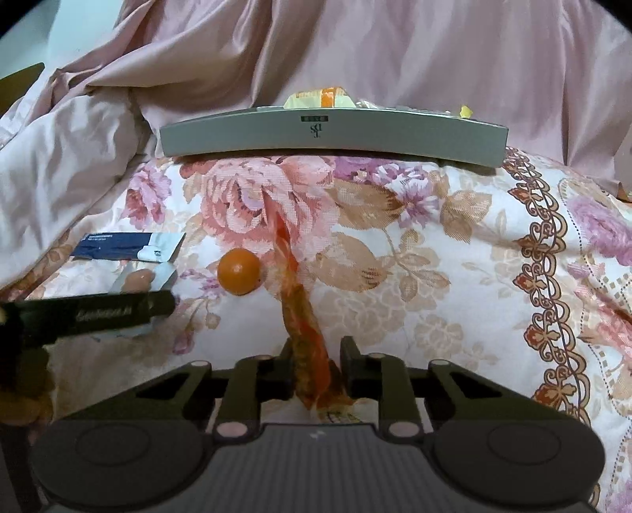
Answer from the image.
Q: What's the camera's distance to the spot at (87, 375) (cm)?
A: around 16.0cm
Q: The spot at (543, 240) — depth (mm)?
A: around 183mm
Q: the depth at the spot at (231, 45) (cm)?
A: around 33.8cm
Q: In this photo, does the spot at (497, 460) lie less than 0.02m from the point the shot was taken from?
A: no
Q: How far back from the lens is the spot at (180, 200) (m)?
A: around 0.297m
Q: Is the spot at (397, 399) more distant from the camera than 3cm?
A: yes
